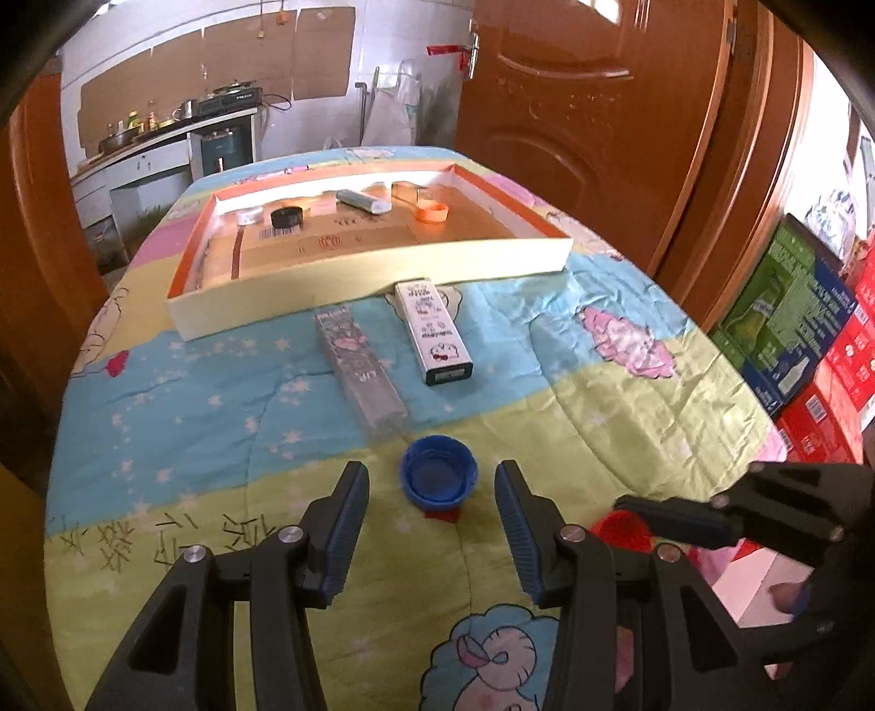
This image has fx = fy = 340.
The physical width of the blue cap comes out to 1.2 inches.
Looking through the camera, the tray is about 7.8 inches away.
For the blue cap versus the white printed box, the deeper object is the white printed box.
